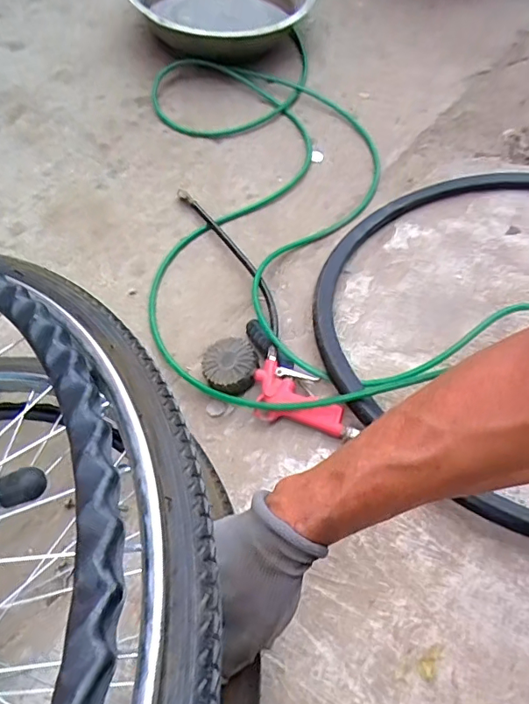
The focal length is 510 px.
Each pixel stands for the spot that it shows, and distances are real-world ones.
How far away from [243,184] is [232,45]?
0.279 metres

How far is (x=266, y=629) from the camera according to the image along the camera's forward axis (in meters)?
0.337

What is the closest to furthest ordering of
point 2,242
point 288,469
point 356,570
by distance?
point 356,570 < point 288,469 < point 2,242

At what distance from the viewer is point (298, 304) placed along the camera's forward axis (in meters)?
0.753

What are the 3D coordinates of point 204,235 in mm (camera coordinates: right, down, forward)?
(-92, -178, 775)

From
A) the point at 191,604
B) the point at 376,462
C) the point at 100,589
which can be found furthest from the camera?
the point at 376,462

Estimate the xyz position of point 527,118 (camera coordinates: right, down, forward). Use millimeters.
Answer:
(538, -479, 1069)

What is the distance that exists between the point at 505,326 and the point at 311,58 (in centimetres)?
67.3

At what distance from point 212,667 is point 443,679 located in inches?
12.76

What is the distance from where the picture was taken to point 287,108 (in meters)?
0.978

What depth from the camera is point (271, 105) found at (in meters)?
0.954

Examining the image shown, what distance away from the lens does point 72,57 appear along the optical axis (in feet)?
3.136

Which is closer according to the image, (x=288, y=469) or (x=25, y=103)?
(x=288, y=469)

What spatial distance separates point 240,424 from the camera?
2.052 ft

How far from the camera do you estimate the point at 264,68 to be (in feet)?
3.086

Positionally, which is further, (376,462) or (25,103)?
(25,103)

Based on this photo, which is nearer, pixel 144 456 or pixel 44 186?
pixel 144 456

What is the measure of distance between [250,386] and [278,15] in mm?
873

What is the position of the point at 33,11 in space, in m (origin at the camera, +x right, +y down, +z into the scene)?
(-0.472, -0.697, 1.013)

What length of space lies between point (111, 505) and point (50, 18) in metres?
1.134

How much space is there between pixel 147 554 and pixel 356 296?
55.9 cm

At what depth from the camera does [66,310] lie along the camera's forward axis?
34.3cm

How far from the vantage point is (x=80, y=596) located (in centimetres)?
21.0
